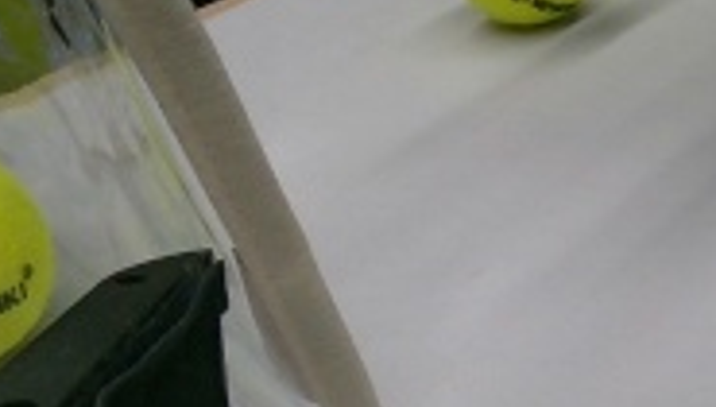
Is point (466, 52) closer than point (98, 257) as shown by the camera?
No

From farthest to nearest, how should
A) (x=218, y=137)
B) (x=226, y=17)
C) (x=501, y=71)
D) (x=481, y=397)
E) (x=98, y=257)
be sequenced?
(x=226, y=17)
(x=501, y=71)
(x=98, y=257)
(x=481, y=397)
(x=218, y=137)

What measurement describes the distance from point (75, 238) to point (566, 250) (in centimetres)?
17.0

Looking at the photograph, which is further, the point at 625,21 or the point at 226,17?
the point at 226,17

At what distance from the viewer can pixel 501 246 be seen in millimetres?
243

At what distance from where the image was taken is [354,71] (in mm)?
387

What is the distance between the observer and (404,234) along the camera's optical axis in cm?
26.2

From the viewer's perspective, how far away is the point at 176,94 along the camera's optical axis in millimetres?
128

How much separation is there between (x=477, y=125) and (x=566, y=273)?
100mm

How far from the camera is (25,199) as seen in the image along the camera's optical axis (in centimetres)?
24.9

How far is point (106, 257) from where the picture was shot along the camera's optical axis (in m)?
0.293

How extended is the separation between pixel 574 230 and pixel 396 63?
162 mm

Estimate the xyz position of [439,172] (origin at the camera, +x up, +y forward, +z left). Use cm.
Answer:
(1.0, 29.0, -2.9)

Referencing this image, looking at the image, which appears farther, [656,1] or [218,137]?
[656,1]

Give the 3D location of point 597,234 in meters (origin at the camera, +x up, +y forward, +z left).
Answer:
(-0.009, 0.236, -0.069)

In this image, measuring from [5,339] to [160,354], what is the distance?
0.167 m

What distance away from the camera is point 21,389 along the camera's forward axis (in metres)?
0.080

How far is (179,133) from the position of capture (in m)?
0.132

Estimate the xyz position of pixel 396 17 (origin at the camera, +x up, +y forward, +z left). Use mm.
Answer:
(92, 434, -21)

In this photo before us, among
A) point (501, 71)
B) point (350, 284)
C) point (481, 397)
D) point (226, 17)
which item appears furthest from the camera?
point (226, 17)

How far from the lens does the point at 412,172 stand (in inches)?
11.58

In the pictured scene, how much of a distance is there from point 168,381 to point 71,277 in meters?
0.209

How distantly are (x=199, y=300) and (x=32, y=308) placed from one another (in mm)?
160
